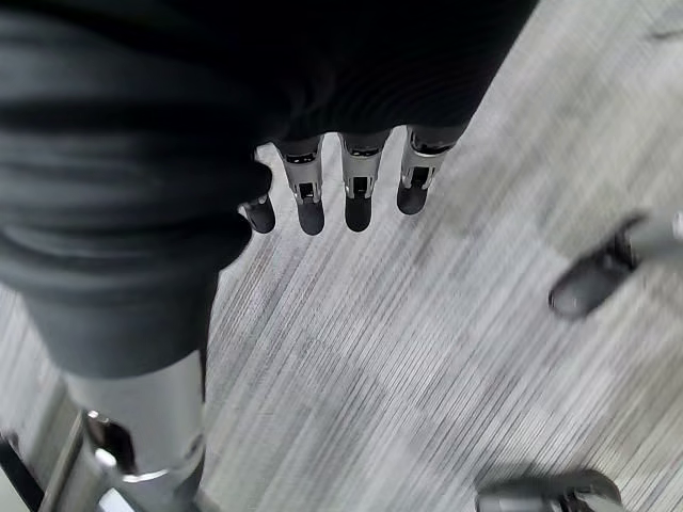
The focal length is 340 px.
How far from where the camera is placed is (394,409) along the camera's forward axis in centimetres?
59.7

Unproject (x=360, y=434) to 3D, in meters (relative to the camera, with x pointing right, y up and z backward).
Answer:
(0.067, -0.299, -0.617)

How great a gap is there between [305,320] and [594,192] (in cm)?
50.1

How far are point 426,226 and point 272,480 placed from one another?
0.571m

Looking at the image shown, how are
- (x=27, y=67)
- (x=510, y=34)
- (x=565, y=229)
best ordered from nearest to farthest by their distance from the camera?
1. (x=27, y=67)
2. (x=510, y=34)
3. (x=565, y=229)

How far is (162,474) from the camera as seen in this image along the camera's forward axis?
8.5 cm

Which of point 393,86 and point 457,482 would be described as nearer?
point 393,86

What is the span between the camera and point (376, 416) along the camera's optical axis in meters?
0.607

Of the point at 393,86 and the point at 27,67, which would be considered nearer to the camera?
the point at 27,67

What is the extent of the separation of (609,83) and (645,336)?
37.5cm

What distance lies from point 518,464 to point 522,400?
4.25 inches

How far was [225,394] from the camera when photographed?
687 millimetres

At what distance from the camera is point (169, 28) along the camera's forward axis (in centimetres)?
4.4

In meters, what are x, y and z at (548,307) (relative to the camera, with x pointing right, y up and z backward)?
(0.347, -0.057, -0.522)

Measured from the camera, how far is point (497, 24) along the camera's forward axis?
0.061m

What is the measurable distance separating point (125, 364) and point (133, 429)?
0.70 inches

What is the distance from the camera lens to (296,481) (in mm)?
658

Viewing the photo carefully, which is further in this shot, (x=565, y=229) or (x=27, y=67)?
(x=565, y=229)

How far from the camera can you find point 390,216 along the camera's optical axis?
57.3 cm

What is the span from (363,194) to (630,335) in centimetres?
55.5

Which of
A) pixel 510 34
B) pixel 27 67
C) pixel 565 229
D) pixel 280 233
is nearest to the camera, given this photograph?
pixel 27 67

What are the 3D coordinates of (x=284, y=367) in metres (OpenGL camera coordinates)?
(-0.076, -0.186, -0.649)

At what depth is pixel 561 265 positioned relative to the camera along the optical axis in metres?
0.514
